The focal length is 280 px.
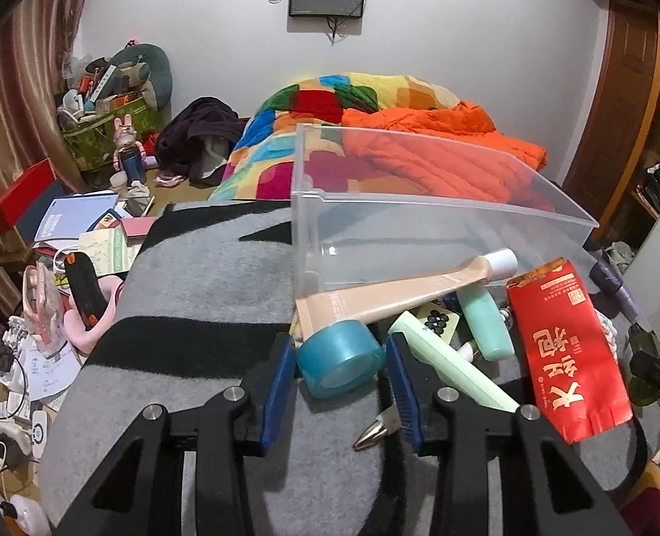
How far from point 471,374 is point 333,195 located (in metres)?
0.111

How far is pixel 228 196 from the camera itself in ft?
1.509

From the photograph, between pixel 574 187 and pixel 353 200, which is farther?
pixel 574 187

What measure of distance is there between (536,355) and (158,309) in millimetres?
240

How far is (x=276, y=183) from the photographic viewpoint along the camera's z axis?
1.444 feet

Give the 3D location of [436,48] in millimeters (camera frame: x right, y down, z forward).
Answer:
(619, -1329, 1221)

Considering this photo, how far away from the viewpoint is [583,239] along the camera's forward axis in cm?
17.1

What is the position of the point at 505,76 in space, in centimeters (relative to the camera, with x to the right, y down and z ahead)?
(115.4, -128.8, 127.7)

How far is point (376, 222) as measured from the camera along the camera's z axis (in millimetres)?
148

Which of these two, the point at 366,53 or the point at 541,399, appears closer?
the point at 541,399

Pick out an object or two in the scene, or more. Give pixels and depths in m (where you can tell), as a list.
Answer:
- beige tube (387, 294): 0.155 m
- clear plastic bin (433, 212)
- mint tube (483, 327): 0.141 m
- red packet (571, 354): 0.112 m
- teal tape roll (339, 363): 0.113 m
- grey-and-black blanket (195, 294): 0.172 m

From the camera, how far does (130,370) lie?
123 millimetres

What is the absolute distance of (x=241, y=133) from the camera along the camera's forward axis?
0.796m

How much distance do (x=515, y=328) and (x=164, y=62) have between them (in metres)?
1.952

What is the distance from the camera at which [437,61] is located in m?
1.286

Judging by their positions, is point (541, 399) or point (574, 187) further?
point (574, 187)

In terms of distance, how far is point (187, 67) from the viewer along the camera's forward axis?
122.9 centimetres

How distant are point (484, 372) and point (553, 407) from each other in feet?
0.166
